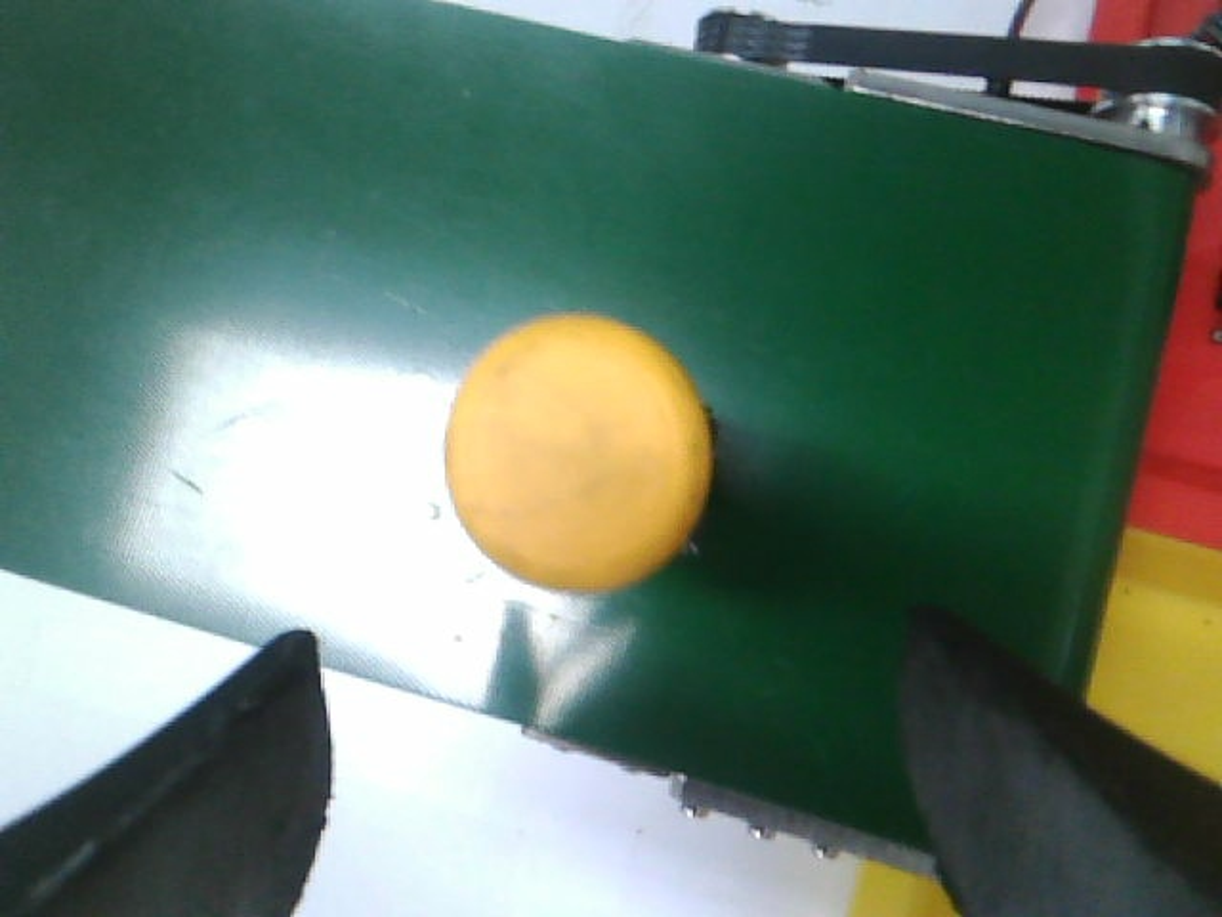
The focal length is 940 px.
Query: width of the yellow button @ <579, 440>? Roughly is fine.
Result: approx. 3 cm
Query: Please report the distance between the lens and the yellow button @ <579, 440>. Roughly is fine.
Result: approx. 11 cm
